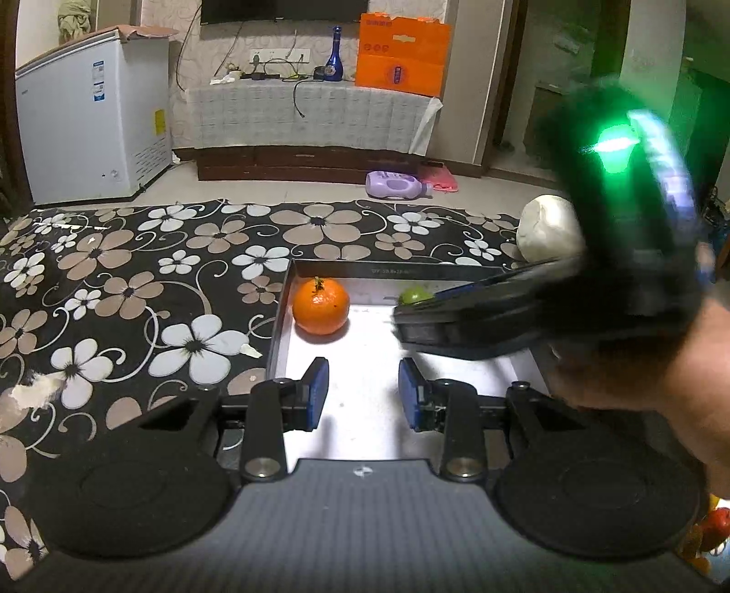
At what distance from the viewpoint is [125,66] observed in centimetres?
101.2

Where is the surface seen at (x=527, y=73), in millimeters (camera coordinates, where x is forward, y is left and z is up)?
(2643, -1636, 2141)

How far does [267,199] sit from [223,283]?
129.7 cm

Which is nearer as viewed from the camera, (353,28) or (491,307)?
(491,307)

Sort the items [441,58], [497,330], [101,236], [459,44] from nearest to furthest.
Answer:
[497,330]
[101,236]
[441,58]
[459,44]

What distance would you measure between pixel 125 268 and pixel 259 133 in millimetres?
1420

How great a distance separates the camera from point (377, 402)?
0.209m

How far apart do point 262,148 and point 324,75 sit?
0.533m

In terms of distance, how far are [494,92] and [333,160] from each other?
1.137 meters

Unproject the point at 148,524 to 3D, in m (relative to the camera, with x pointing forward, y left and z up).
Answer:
(0.037, 0.035, -0.039)

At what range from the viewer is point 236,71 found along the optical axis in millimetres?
1562

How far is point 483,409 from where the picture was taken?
95mm

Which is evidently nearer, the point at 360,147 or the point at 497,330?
the point at 497,330

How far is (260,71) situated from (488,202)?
4.942 ft

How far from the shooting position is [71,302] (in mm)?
236

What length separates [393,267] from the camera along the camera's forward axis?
265 mm

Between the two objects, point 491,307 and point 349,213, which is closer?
point 491,307

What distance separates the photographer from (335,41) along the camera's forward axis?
1.448 metres

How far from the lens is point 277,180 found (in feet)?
5.437

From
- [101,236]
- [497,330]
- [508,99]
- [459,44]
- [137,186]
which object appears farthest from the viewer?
[508,99]

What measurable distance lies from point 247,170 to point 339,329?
1603 mm

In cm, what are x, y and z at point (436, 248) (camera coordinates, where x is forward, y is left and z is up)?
(37.5, -8.1, 4.3)

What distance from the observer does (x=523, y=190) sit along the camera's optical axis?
209.9 centimetres
